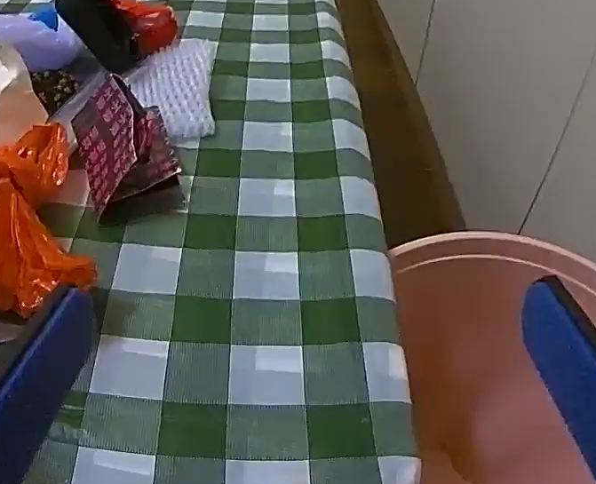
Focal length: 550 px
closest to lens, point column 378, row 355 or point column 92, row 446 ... Point column 92, row 446.
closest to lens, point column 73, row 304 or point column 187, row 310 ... Point column 73, row 304.
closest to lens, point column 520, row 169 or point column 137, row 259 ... Point column 137, row 259.
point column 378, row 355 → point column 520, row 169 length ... 14 inches.
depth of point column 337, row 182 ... 13 inches.
